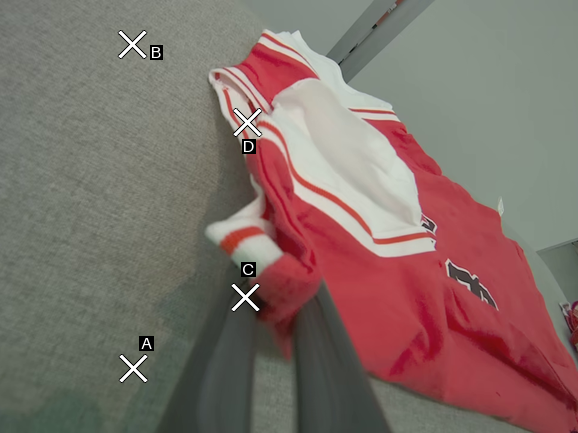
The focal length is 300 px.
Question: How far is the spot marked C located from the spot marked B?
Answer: 152 millimeters.

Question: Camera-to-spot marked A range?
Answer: 90 millimeters.

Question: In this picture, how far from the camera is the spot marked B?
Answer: 144 millimeters.

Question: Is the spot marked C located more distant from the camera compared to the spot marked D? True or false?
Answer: False.

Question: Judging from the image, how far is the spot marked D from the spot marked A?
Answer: 128 millimeters.

